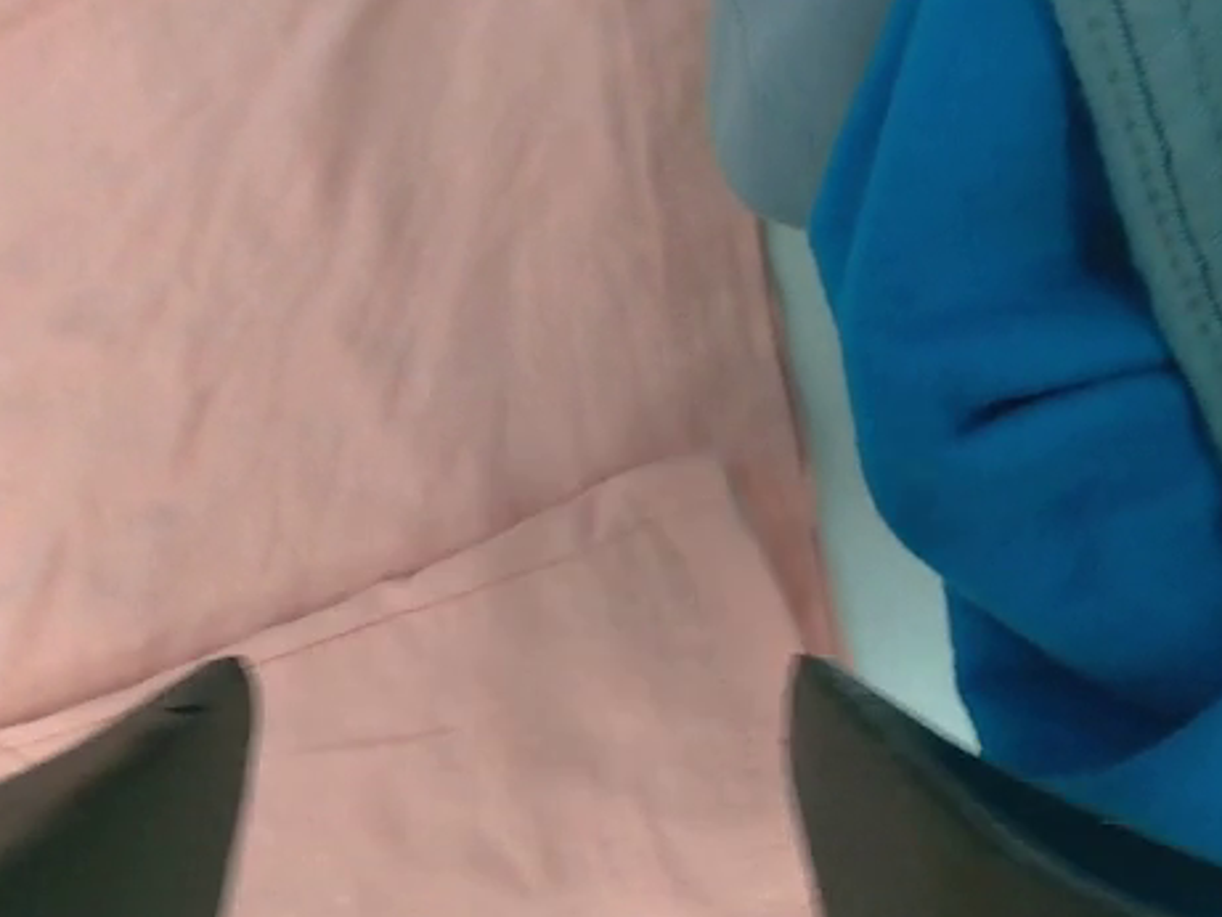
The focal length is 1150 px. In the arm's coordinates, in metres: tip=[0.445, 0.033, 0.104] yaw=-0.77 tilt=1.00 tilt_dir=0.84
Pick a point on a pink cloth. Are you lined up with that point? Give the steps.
Pink cloth: pixel (54, 276)
Where the gripper would land if it went straight down: (556, 685)
Error right in the picture ≈ -0.112 m
Error up in the picture ≈ 0.092 m
Picture right, in the arm's axes = (cos(yaw), sin(yaw)) = (cos(-0.77), sin(-0.77)) = (0.718, -0.696)
Picture up, in the arm's axes = (-sin(yaw), cos(yaw)) = (0.696, 0.718)
Move = error right × picture right + error up × picture up = -0.112 × (0.718, -0.696) + 0.092 × (0.696, 0.718) = (-0.016, 0.144) m
Target = tip + move = (0.445, 0.033) + (-0.016, 0.144) = (0.429, 0.177) m
Length of the move = √((-0.016)² + 0.144²) = 0.145 m
Lined up (within 0.02 m)? 0.145 ≥ 0.02, so no
